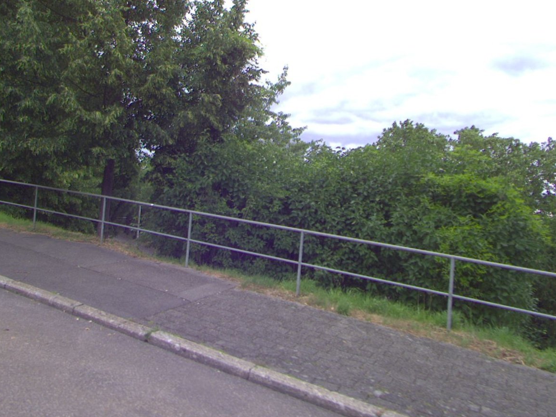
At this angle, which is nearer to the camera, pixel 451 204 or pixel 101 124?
pixel 101 124

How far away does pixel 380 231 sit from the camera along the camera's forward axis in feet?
27.6

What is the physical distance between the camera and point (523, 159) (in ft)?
142

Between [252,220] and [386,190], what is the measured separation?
2.50 meters

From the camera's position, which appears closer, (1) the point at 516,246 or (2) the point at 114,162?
(1) the point at 516,246

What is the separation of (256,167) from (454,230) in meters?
3.46

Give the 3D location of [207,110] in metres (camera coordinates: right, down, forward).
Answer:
(-1.36, -1.82, 8.99)

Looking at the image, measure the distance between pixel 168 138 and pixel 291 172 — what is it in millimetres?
2438

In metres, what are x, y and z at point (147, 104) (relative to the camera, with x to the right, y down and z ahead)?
(-2.44, -1.88, 8.64)

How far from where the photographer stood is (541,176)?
150 ft

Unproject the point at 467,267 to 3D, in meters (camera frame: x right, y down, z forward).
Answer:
(2.80, 0.83, 7.29)

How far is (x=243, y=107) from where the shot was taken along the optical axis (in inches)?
379

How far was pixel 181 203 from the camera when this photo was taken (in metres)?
8.81

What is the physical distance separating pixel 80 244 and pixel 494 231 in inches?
277

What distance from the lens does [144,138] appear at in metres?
9.23

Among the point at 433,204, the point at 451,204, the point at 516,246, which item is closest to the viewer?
the point at 516,246

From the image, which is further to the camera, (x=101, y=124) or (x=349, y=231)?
(x=349, y=231)

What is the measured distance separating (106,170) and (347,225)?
16.8 feet

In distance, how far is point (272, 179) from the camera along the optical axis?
9.00m

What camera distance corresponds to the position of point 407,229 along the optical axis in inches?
320

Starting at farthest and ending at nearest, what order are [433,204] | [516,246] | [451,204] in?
[451,204] → [433,204] → [516,246]

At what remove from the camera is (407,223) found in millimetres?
8001

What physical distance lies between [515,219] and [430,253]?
4.65ft
